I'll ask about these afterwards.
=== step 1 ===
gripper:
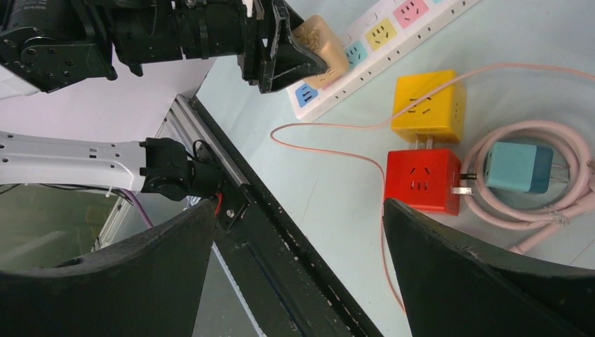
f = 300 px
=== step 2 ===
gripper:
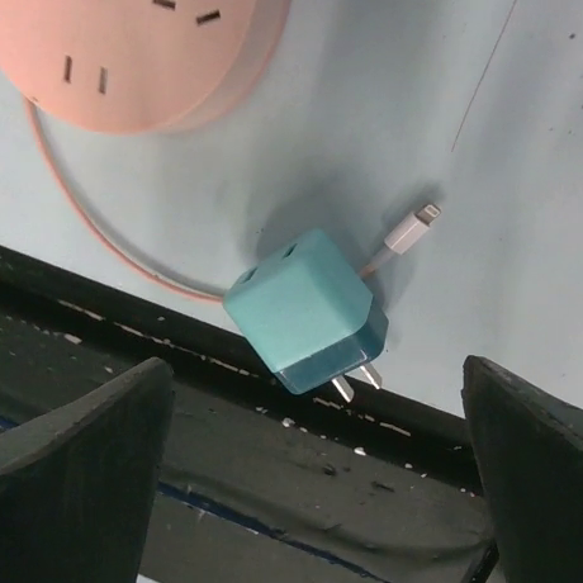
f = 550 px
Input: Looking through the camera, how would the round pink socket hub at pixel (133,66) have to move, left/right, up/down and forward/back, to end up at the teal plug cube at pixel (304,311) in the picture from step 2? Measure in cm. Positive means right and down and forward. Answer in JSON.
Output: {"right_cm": 5.2, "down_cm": 7.5, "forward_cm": 1.2}
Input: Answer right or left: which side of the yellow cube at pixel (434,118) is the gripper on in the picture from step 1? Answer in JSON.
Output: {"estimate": "left"}
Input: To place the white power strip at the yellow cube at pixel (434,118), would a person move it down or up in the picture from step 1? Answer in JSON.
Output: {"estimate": "down"}
